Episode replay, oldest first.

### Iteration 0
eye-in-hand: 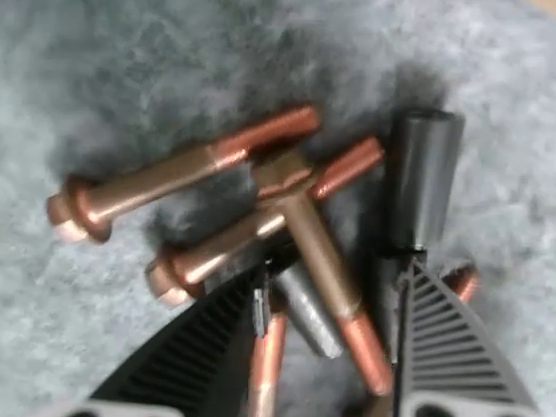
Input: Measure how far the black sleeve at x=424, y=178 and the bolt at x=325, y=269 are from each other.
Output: 35 millimetres

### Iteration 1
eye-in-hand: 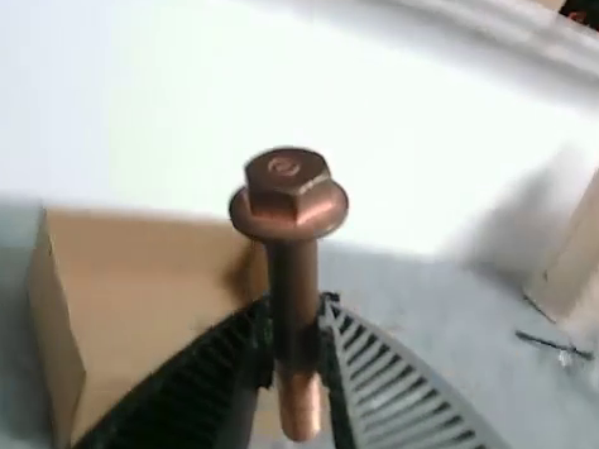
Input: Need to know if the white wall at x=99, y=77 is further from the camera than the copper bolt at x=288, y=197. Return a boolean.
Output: true

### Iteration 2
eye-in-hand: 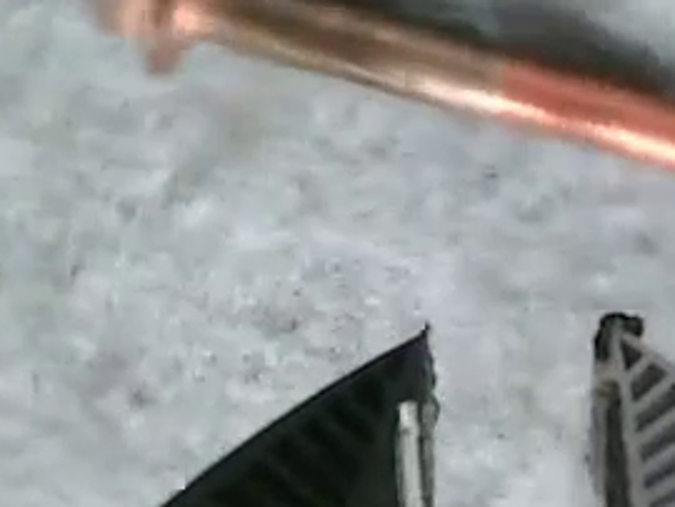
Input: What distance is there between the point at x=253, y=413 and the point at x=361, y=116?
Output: 57 millimetres
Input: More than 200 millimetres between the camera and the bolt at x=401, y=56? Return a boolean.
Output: false
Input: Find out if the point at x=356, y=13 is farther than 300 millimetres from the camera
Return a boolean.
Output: false
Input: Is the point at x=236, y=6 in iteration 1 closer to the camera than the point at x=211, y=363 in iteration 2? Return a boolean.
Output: false
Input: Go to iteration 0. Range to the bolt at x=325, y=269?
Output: 119 millimetres
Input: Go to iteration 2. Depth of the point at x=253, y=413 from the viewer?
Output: 182 millimetres
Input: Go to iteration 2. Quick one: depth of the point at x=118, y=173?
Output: 162 millimetres
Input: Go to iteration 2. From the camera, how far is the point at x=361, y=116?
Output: 149 millimetres
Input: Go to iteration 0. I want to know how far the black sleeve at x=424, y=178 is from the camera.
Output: 115 millimetres
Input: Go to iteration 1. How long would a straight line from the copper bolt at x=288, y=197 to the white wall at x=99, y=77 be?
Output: 363 millimetres
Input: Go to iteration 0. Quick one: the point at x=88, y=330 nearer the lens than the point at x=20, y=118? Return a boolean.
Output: false
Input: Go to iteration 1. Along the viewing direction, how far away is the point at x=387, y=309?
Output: 506 millimetres
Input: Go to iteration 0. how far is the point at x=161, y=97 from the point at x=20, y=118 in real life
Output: 38 millimetres
